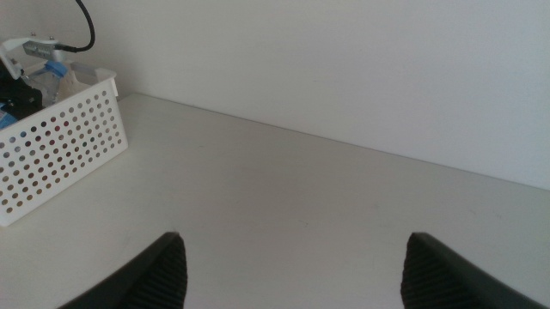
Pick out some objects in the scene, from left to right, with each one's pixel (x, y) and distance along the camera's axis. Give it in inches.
1. clear plastic bottle: [47, 79]; 23.6 in
2. white perforated plastic basket: [48, 151]; 22.9 in

